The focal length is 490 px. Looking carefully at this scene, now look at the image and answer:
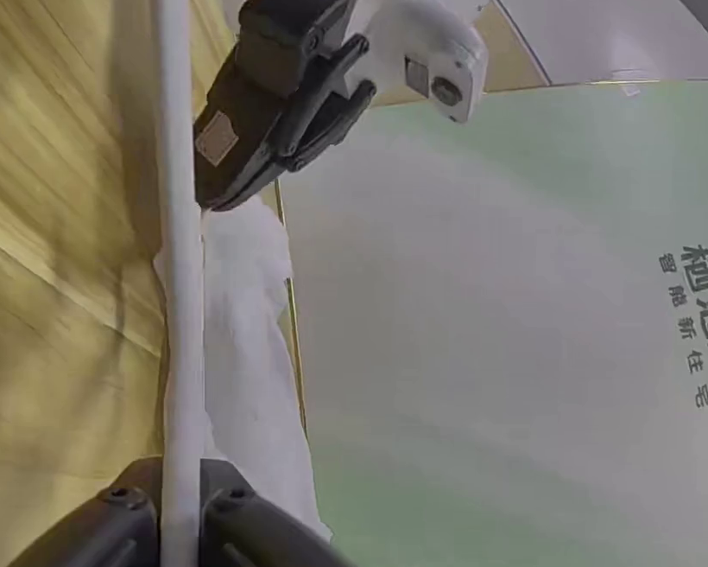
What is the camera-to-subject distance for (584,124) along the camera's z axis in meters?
1.006

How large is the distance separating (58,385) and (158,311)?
10.2cm

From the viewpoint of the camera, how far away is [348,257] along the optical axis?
88.6 centimetres

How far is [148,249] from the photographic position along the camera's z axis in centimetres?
23.4

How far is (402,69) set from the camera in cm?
22.1

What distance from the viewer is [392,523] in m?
0.730

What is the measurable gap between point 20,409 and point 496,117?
41.31 inches

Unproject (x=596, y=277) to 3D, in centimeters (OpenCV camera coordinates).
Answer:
(46.3, -0.6, 88.4)

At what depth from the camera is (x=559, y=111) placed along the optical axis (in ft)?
3.331

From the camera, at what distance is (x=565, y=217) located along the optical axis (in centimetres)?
92.6

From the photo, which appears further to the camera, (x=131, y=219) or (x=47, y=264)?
(x=131, y=219)

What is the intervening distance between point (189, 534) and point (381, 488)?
0.726 meters

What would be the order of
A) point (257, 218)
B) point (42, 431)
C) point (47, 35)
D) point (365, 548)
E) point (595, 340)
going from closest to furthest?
point (42, 431) → point (47, 35) → point (257, 218) → point (365, 548) → point (595, 340)

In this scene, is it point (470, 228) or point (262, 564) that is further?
point (470, 228)

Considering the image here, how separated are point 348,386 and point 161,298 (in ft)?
1.941

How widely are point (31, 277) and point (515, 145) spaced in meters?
0.996

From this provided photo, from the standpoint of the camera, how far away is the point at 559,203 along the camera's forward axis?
0.936m

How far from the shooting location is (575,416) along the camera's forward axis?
31.34 inches

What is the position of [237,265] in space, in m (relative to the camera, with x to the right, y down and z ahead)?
(-0.095, -0.014, 0.396)

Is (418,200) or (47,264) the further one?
(418,200)

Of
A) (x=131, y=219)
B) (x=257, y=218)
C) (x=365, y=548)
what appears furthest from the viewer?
(x=365, y=548)

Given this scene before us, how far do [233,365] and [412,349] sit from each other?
52.1cm

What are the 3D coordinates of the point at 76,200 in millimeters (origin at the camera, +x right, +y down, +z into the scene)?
(-105, -33, 165)
